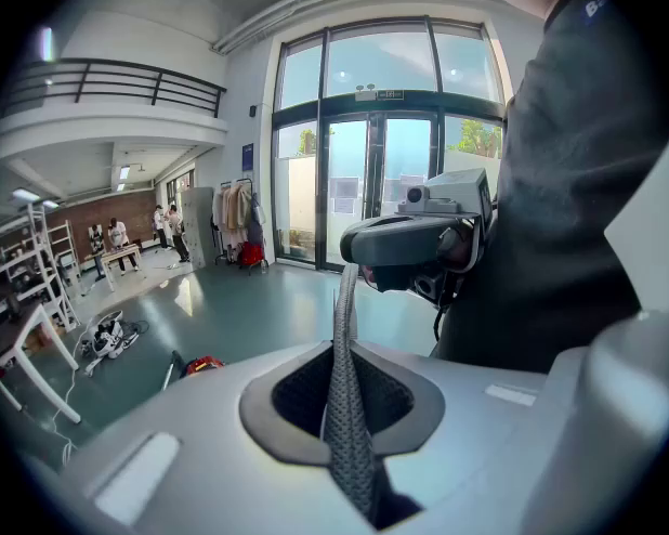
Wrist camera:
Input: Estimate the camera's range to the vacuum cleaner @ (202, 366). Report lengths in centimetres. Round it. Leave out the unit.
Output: 61
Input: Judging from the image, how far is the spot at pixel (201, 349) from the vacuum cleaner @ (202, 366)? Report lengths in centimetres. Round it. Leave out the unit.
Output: 75
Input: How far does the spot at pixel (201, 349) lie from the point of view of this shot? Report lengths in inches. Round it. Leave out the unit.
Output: 44
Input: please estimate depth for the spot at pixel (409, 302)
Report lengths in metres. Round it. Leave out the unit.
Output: 1.91
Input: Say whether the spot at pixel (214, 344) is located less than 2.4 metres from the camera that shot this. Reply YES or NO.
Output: YES.
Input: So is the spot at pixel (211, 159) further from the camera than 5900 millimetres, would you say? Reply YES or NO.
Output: NO.
